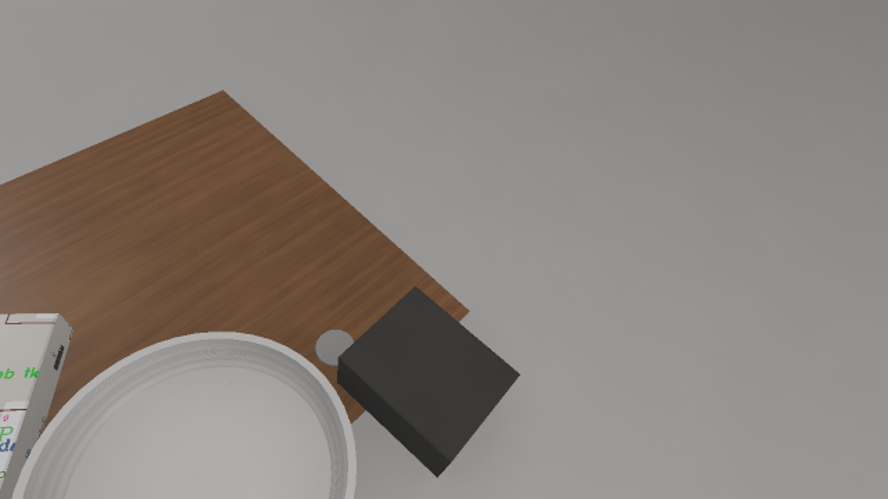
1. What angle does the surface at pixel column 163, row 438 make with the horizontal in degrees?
0
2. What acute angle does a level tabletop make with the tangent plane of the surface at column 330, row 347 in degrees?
0
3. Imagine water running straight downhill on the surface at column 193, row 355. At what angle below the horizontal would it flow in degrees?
67
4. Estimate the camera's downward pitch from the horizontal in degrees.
54
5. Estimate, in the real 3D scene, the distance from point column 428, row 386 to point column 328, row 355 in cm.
6.7
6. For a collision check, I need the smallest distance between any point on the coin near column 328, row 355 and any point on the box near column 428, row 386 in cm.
0.4
